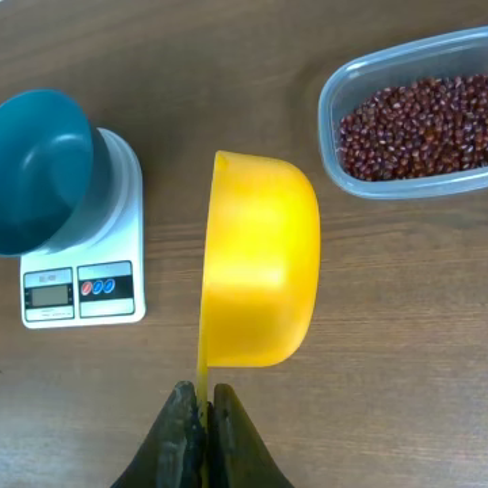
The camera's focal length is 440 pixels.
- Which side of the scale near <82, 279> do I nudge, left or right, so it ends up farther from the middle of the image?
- Right.
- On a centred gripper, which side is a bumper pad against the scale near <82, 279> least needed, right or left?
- Right.
